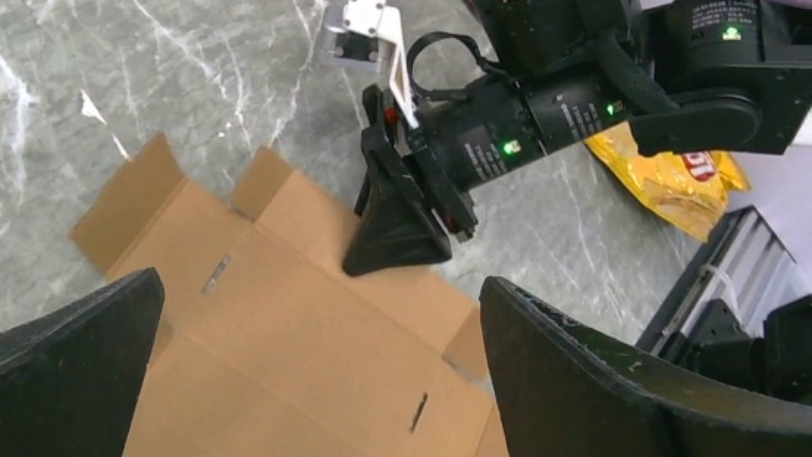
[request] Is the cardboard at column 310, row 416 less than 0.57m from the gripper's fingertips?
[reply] yes
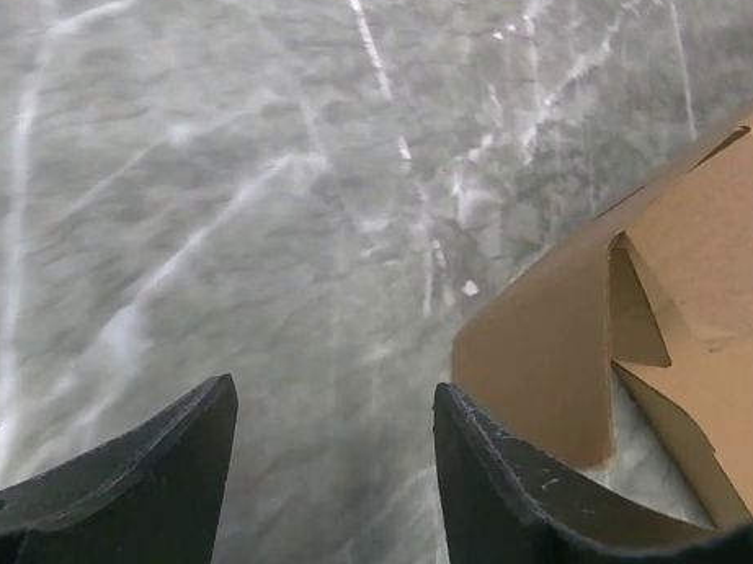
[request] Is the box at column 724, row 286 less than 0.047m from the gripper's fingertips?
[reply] no
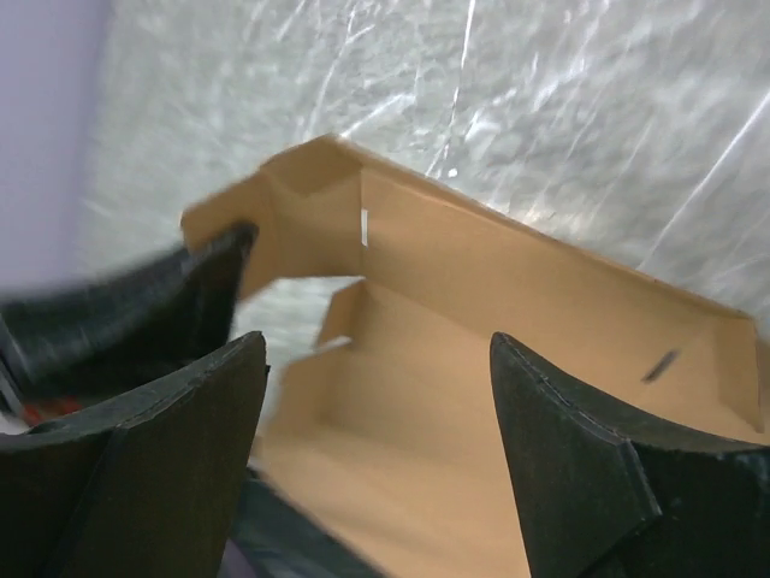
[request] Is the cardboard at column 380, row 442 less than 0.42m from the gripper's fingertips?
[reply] yes
